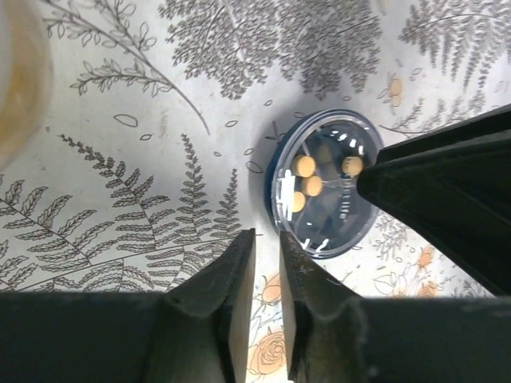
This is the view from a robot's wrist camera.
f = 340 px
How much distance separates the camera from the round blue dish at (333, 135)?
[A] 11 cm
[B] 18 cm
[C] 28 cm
B
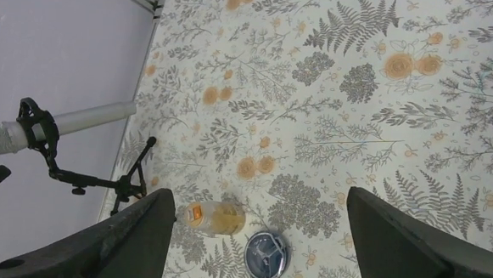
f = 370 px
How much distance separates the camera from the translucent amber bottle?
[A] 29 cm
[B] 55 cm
B
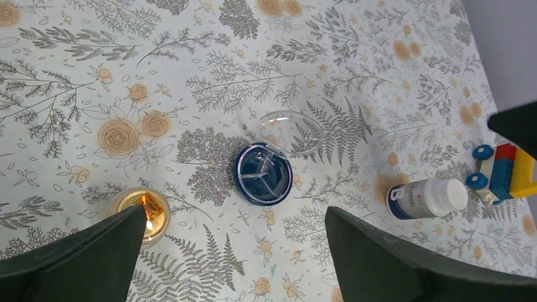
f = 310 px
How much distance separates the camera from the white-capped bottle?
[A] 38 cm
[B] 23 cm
A
